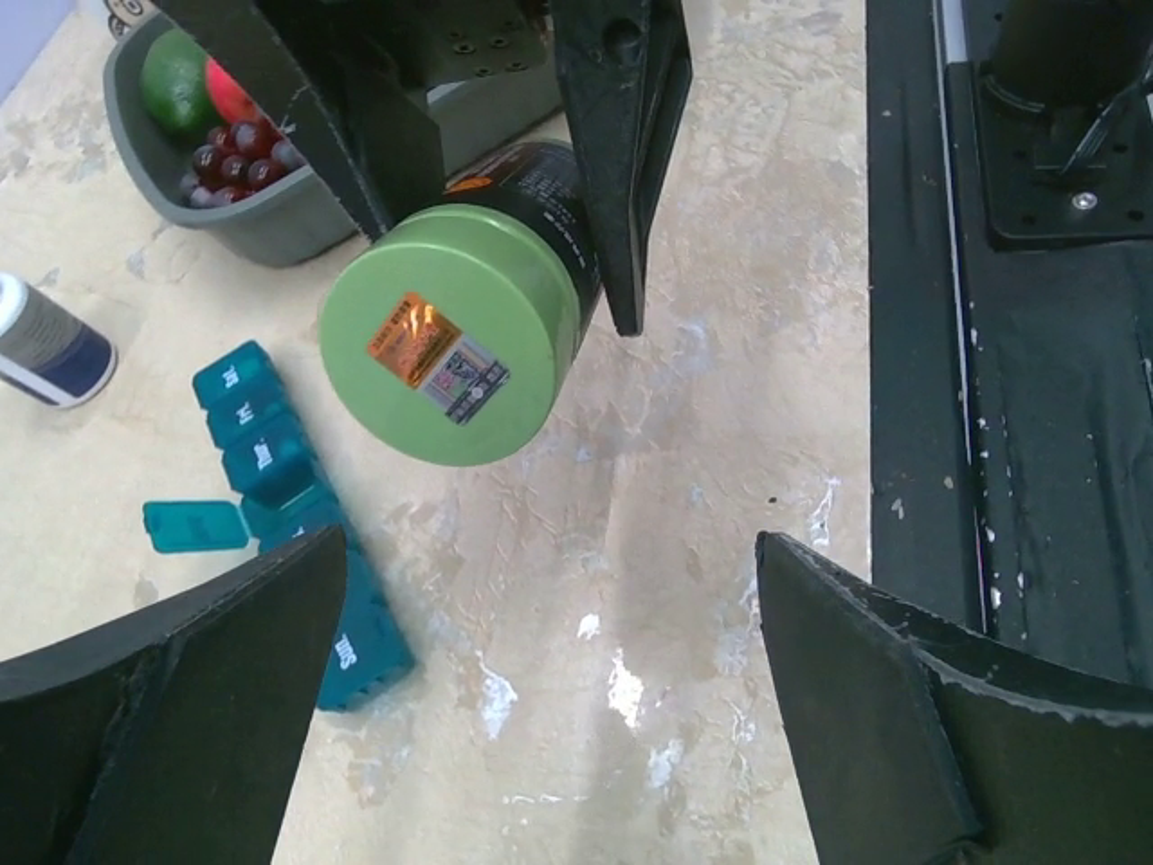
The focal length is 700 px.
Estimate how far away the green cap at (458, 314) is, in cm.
14.8
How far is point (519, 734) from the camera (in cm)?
27.1
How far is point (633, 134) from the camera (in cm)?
15.4
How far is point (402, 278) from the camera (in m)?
0.131
